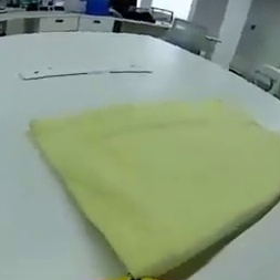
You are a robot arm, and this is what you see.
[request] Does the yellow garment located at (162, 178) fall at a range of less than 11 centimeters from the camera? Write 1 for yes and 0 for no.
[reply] 0
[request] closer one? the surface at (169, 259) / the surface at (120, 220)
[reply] Looks like the surface at (169, 259).
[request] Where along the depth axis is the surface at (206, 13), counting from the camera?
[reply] The camera is 403.7 centimeters from the surface at (206, 13).
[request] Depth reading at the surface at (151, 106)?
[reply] The surface at (151, 106) sits about 35.3 centimeters away.
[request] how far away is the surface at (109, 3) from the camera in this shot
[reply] Roughly 231.9 centimeters.
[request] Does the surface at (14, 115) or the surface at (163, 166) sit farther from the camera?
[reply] the surface at (14, 115)
